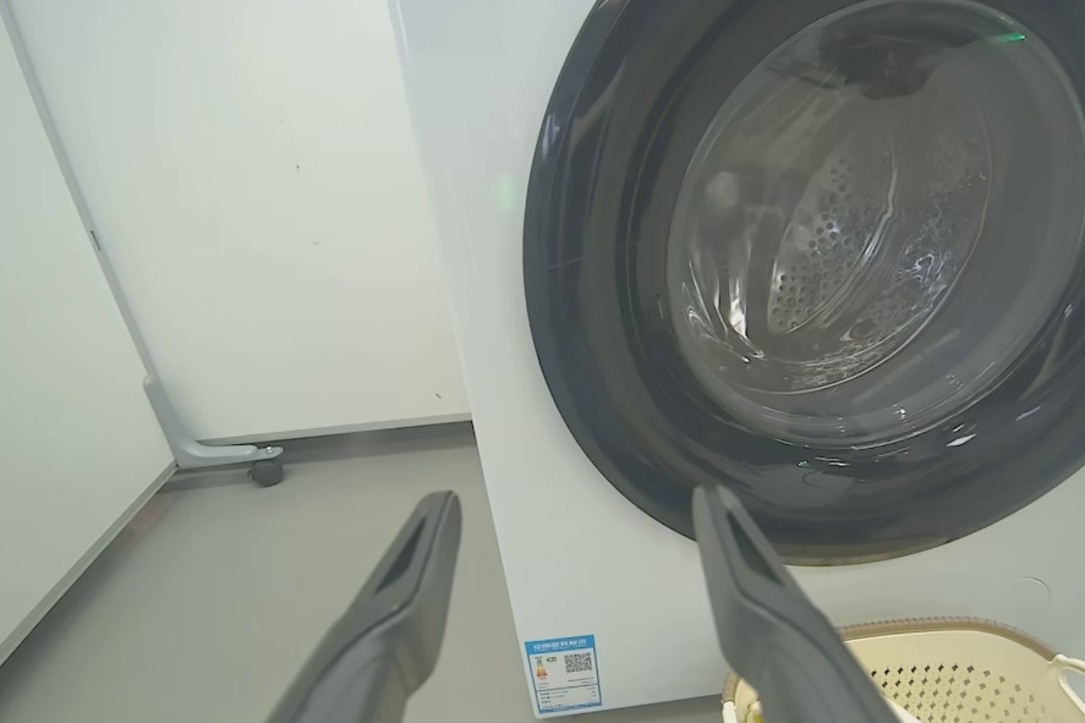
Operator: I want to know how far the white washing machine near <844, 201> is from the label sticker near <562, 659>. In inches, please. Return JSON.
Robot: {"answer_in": 18.3}
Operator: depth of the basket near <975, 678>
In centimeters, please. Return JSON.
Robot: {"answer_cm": 53.6}
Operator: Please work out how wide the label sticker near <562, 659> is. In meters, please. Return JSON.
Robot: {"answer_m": 0.064}
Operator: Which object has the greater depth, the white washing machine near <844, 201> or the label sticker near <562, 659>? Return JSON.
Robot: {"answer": "label sticker"}
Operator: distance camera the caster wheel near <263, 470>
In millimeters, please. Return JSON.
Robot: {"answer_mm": 1171}
